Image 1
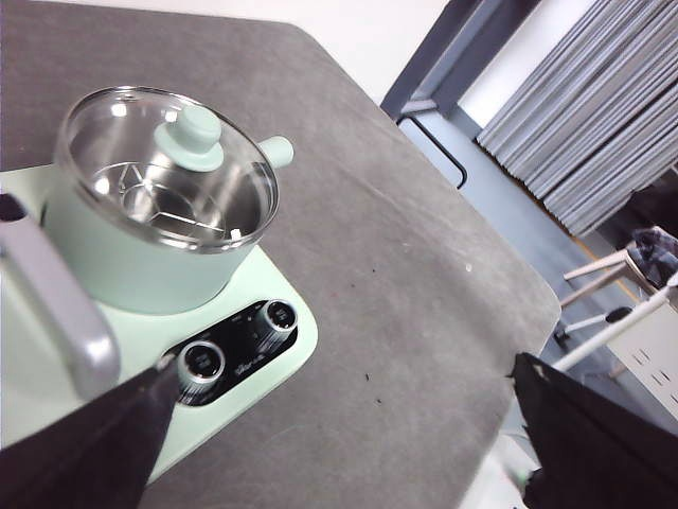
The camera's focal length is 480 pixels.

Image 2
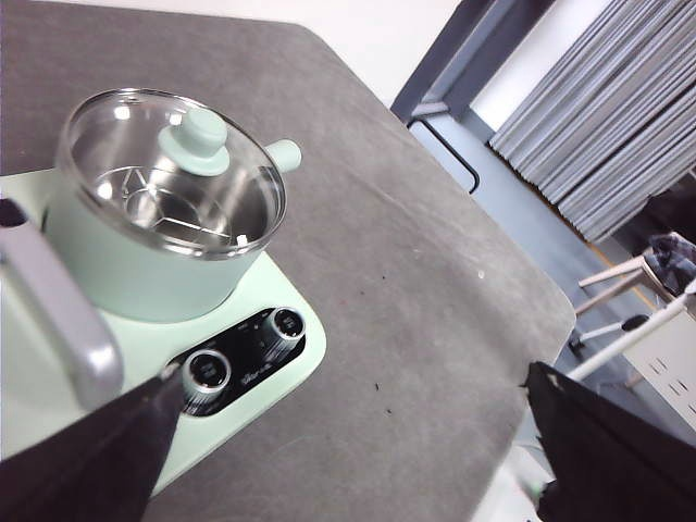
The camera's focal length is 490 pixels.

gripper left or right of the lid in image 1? right
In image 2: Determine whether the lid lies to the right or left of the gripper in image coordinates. left
